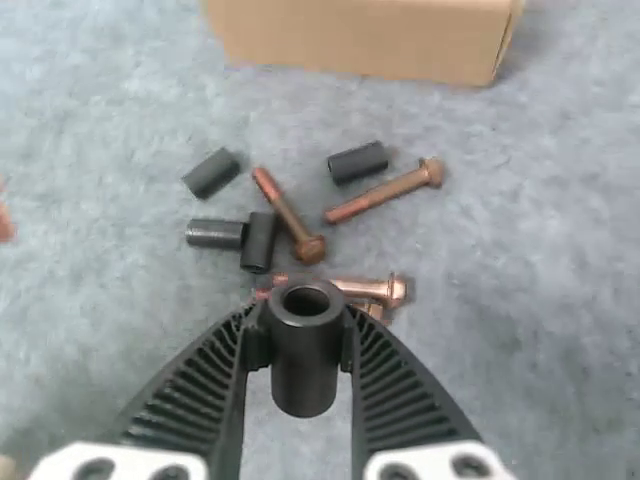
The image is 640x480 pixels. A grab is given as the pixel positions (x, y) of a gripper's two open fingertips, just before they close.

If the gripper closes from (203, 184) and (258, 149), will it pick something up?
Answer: No

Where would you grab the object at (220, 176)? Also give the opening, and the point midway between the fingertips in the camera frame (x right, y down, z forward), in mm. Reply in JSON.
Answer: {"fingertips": [[198, 161], [232, 197]], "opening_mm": 37, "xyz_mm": [-74, -39, 289]}

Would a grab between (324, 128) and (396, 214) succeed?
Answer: No

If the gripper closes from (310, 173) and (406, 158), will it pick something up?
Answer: Yes

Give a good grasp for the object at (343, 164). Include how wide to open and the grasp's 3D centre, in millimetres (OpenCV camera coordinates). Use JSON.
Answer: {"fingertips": [[349, 144], [368, 195]], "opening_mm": 38, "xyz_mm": [18, -44, 280]}

